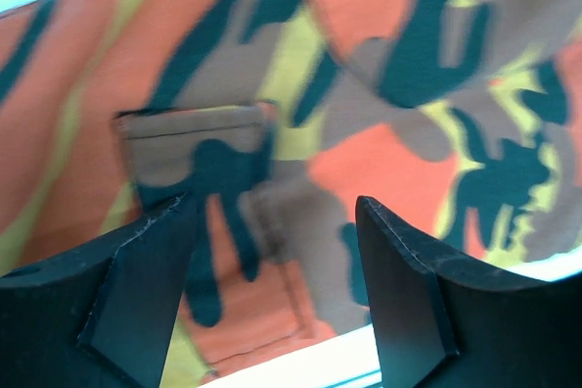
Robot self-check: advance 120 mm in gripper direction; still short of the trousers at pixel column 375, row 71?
No.

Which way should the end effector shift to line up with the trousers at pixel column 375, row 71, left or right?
Going by the photo, right.

